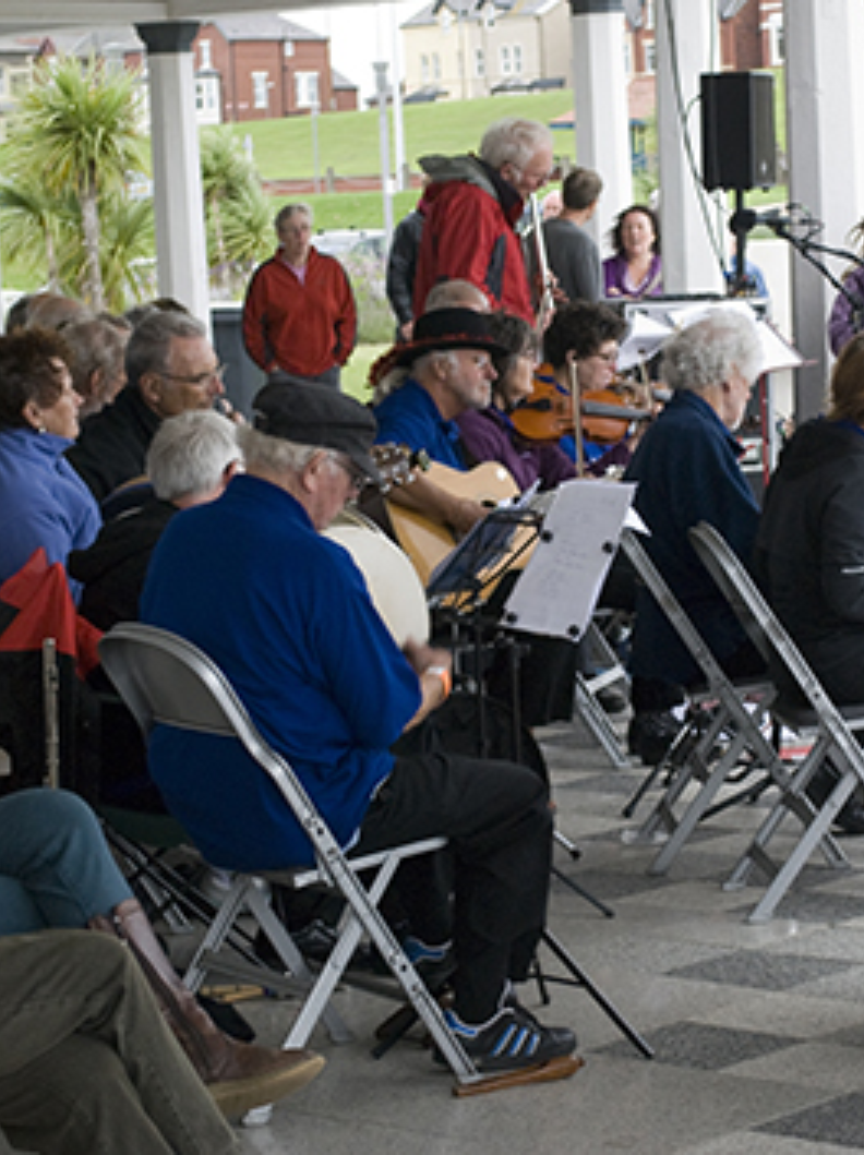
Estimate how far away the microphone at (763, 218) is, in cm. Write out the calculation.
Edges: (729, 222), (806, 219)
Real size across the line of sight ≈ 26.7 cm
Apparent size = √((806 - 729)² + (222 - 219)²) = 77 px
Focal length ≈ 3700 px
Depth = focal length × real size / apparent size = 3700 × 26.7 / 77 = 1283.0 cm
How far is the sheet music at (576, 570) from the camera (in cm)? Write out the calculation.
Edges: (601, 478), (538, 636)
Real size across the line of sight ≈ 31.7 cm
Apparent size = √((601 - 538)² + (636 - 478)²) = 170 px
Depth = focal length × real size / apparent size = 3700 × 31.7 / 170 = 689.9 cm
